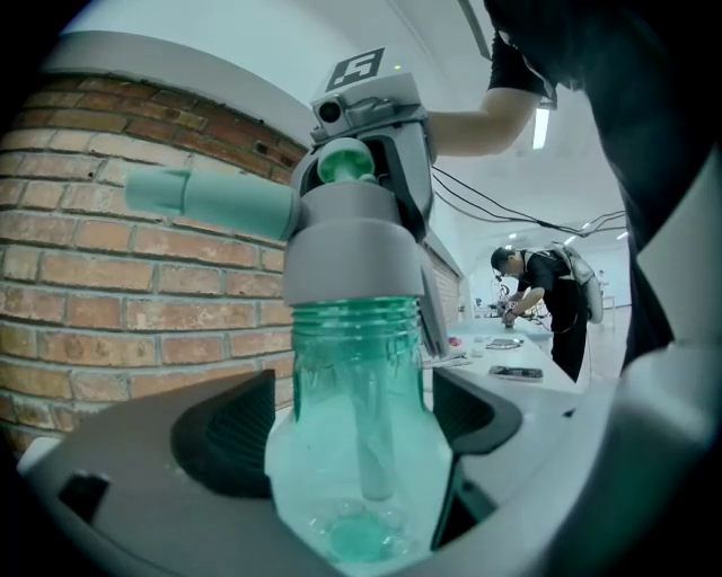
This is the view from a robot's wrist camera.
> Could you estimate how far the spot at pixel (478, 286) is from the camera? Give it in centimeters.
Approximately 388.1 centimeters.
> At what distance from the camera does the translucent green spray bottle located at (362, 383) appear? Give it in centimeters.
Depth: 7.6 centimeters.
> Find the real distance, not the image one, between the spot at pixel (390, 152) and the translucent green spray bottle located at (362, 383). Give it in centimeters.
Somewhere around 13.1 centimeters.
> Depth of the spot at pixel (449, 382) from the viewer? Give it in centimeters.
Roughly 8.6 centimeters.
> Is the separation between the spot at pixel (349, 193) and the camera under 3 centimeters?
no
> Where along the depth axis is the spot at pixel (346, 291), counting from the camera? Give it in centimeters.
Close to 6.4 centimeters.
